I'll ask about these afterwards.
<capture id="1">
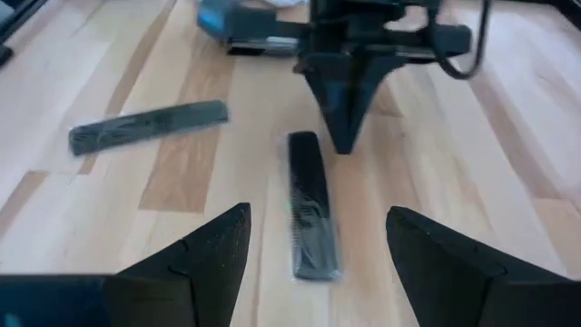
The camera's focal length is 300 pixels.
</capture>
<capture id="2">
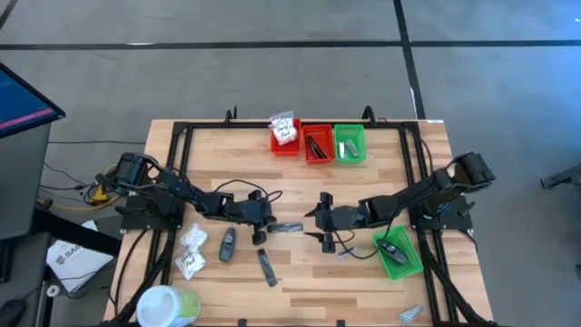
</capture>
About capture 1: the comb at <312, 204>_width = 28 mm
